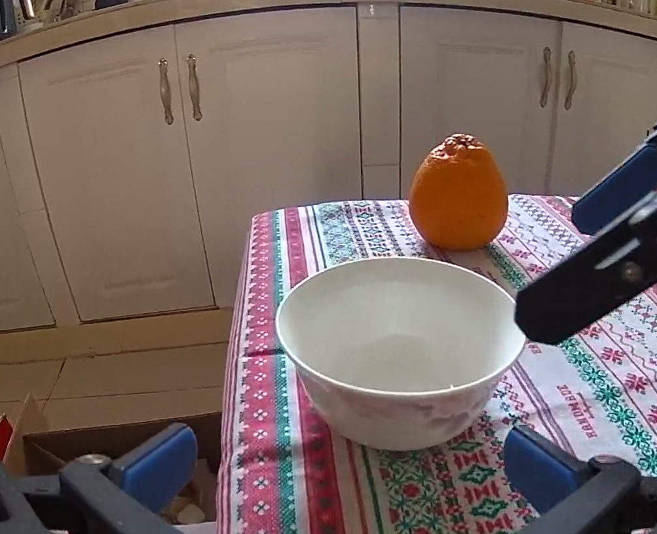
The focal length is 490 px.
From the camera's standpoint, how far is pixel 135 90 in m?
0.93

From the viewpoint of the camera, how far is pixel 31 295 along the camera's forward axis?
110.2cm

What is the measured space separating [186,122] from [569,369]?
0.92m

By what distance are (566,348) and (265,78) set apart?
0.85 metres

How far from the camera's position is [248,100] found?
967 millimetres

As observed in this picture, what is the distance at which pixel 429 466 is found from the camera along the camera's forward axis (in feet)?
0.66

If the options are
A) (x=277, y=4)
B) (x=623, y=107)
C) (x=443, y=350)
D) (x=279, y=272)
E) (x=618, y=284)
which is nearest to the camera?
(x=618, y=284)

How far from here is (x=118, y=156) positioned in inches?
38.81

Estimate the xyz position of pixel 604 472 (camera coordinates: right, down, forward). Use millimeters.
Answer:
(56, 40, 81)

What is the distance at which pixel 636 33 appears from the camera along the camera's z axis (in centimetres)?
92.7

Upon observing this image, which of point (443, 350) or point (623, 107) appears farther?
point (623, 107)

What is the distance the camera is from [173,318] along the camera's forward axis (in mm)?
1174

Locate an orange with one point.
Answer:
(458,193)

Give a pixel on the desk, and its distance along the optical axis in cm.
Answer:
(650, 371), 24.4 cm

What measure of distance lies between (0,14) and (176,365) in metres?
1.00

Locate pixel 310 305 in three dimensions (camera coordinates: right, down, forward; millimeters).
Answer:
(-9, 19, 236)

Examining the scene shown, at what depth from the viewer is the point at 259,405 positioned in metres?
0.24

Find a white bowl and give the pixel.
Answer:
[399, 348]

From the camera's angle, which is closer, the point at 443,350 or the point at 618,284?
the point at 618,284

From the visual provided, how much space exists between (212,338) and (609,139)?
1.13m
